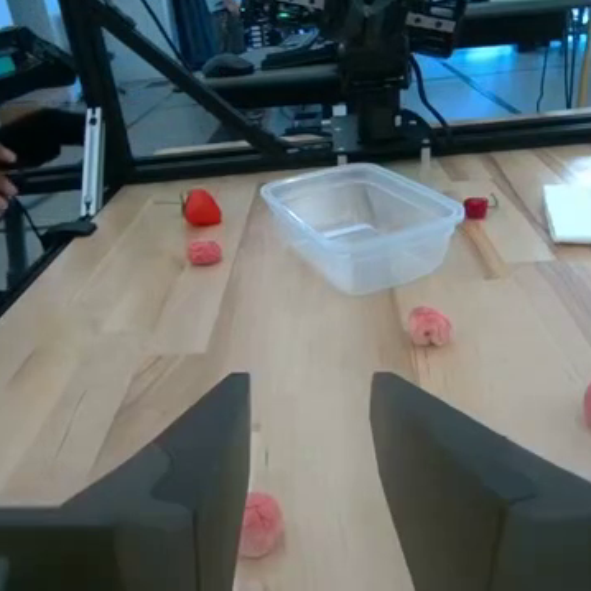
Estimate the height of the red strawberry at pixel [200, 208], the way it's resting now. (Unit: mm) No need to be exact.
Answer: 32 mm
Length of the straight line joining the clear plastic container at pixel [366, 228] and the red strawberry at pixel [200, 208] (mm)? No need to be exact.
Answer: 178 mm
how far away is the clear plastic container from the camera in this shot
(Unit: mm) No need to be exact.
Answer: 522 mm
